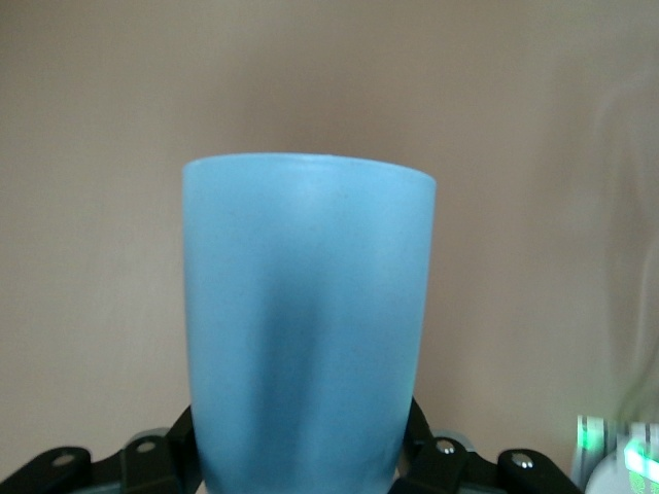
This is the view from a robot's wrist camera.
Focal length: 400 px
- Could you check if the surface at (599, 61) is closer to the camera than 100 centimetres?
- yes
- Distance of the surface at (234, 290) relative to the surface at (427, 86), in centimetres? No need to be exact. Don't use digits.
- fifty-two centimetres
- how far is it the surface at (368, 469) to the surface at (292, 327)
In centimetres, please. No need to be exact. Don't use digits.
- five centimetres
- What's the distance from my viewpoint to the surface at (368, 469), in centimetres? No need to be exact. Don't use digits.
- ten centimetres
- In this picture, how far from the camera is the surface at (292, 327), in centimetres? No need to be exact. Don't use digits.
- nine centimetres
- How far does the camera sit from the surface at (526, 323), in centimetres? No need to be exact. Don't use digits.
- fifty-four centimetres
